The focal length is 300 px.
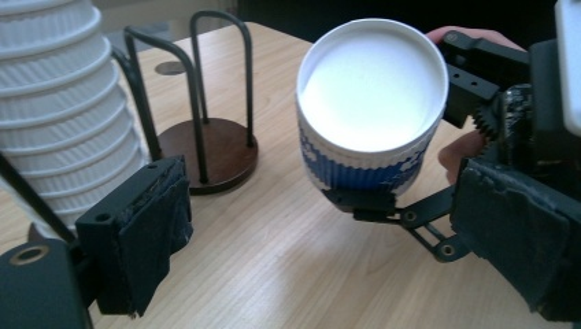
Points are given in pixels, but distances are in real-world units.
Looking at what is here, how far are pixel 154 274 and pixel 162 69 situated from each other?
43.1cm

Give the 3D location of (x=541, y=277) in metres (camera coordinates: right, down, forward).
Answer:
(0.056, 0.025, 0.065)

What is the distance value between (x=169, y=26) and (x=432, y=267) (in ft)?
8.011

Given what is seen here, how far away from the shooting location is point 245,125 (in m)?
0.350

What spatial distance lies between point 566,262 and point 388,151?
0.237 feet

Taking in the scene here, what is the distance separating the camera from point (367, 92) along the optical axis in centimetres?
13.4

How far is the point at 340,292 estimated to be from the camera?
210 millimetres

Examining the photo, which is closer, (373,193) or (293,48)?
(373,193)

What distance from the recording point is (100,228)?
0.061 m

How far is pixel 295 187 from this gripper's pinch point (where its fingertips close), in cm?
17.1

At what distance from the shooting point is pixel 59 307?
0.154 ft

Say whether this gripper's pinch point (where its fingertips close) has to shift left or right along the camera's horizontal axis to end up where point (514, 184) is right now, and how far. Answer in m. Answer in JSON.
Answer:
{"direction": "right", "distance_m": 0.045}

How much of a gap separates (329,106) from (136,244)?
96 mm

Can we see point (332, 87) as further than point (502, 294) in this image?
No

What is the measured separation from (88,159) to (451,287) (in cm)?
25.5

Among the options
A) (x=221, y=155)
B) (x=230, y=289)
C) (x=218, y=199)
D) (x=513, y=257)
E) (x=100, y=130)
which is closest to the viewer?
(x=513, y=257)

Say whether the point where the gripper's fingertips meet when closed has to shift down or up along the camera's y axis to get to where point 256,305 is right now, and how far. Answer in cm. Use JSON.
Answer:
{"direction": "down", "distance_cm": 8.9}

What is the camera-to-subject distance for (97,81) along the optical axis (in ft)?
0.492

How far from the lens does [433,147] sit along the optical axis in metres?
0.349

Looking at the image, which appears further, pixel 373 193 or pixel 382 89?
pixel 373 193

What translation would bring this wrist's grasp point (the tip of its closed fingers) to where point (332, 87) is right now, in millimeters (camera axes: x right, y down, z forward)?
(9, -42, 24)

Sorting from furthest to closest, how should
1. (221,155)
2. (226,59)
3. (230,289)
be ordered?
(226,59) → (221,155) → (230,289)

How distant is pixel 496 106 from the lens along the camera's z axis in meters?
0.148

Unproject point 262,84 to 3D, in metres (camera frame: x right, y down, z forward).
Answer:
(-0.038, -0.115, 0.428)

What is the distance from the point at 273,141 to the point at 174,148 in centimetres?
10.3

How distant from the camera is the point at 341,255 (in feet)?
0.763

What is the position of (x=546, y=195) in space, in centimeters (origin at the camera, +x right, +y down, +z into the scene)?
(5.8, 0.7, 6.7)
